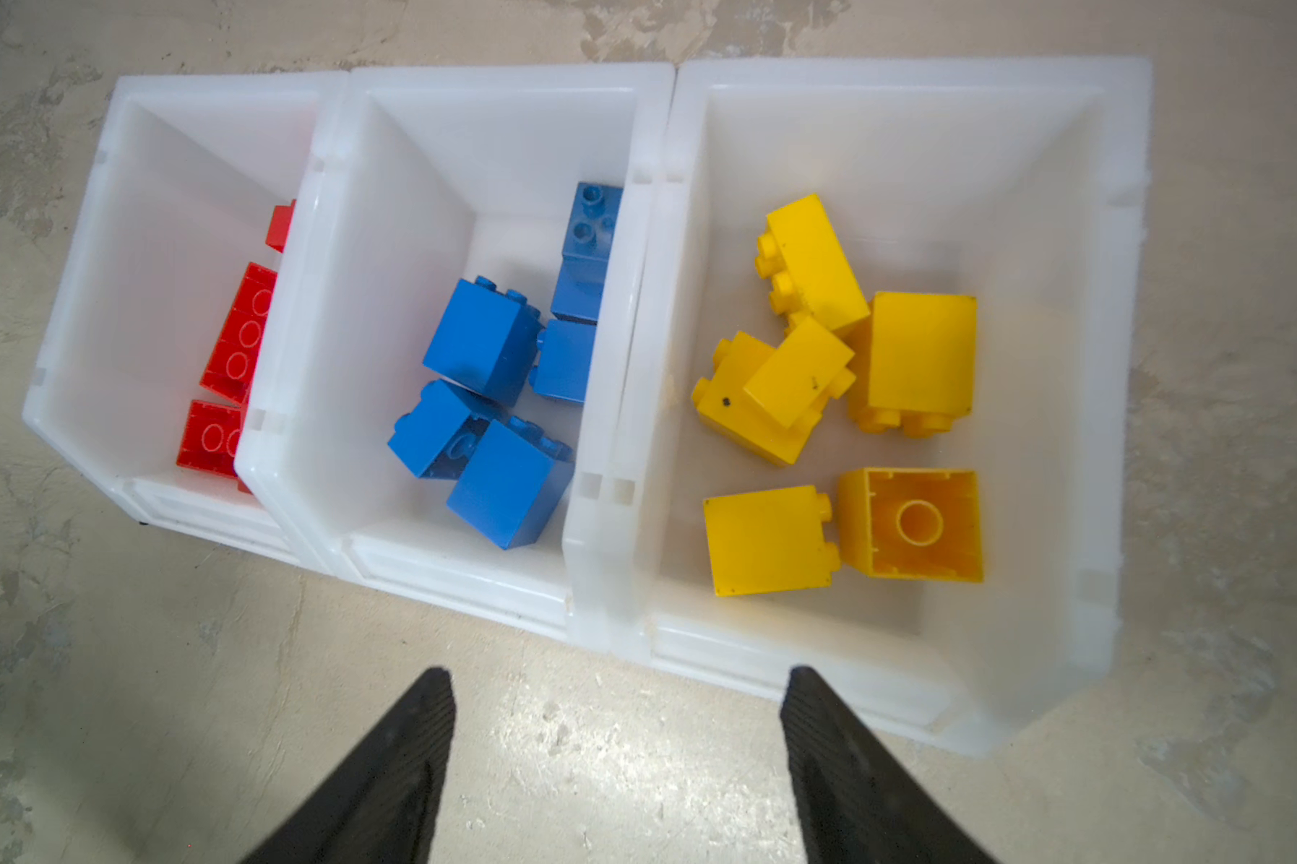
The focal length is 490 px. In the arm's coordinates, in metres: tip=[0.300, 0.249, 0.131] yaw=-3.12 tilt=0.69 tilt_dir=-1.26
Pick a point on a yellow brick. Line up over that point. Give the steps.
Yellow brick: at (768, 549)
Spot straight below the gripper: (663, 627)
Gap right in the image ≈ 0.036 m
Gap up in the image ≈ 0.023 m
Image right, in the arm's axes = (cos(yaw), sin(yaw)) = (cos(-3.12), sin(-3.12)) = (-1.000, -0.022)
Image up, in the arm's axes = (-sin(yaw), cos(yaw)) = (0.022, -1.000)
Move = gap right * image right + gap up * image up = 0.036 * (-1.000, -0.022) + 0.023 * (0.022, -1.000) = (-0.035, -0.024) m
Target = tip + move = (0.300, 0.249) + (-0.035, -0.024) = (0.265, 0.225) m
Length of the move = sqrt((-0.035)^2 + (-0.024)^2) = 0.042 m
Already lined up (within 0.02 m)? 0.042 >= 0.02, so no
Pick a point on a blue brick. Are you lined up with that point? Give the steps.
Blue brick: at (479, 353)
Spot straight below the gripper: (663, 627)
Gap right in the image ≈ -0.074 m
Gap up in the image ≈ 0.097 m
Image right, in the arm's axes = (cos(yaw), sin(yaw)) = (cos(-3.12), sin(-3.12)) = (-1.000, -0.022)
Image up, in the arm's axes = (-sin(yaw), cos(yaw)) = (0.022, -1.000)
Move = gap right * image right + gap up * image up = -0.074 * (-1.000, -0.022) + 0.097 * (0.022, -1.000) = (0.076, -0.095) m
Target = tip + move = (0.300, 0.249) + (0.076, -0.095) = (0.376, 0.154) m
Length of the move = sqrt(0.076^2 + (-0.095)^2) = 0.122 m
Lined up (within 0.02 m)? 0.122 >= 0.02, so no
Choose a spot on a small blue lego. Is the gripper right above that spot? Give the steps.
Small blue lego: at (441, 428)
Spot straight below the gripper: (663, 627)
Gap right in the image ≈ -0.081 m
Gap up in the image ≈ 0.065 m
Image right, in the arm's axes = (cos(yaw), sin(yaw)) = (cos(-3.12), sin(-3.12)) = (-1.000, -0.022)
Image up, in the arm's axes = (-sin(yaw), cos(yaw)) = (0.022, -1.000)
Move = gap right * image right + gap up * image up = -0.081 * (-1.000, -0.022) + 0.065 * (0.022, -1.000) = (0.082, -0.063) m
Target = tip + move = (0.300, 0.249) + (0.082, -0.063) = (0.382, 0.186) m
Length of the move = sqrt(0.082^2 + (-0.063)^2) = 0.103 m
Lined up (within 0.02 m)? 0.103 >= 0.02, so no
